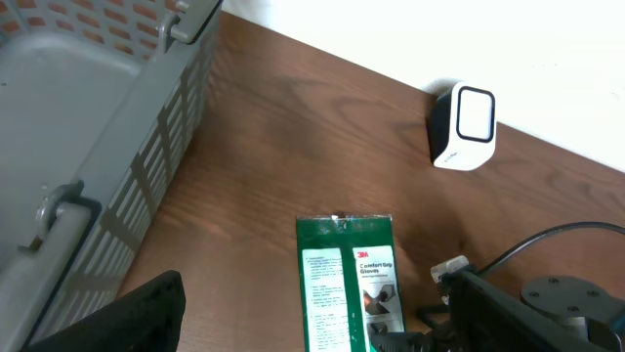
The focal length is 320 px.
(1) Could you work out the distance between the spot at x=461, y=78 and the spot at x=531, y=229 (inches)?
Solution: 11.4in
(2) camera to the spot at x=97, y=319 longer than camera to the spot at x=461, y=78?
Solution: no
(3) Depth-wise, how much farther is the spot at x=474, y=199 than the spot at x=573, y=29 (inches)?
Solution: 4.2in
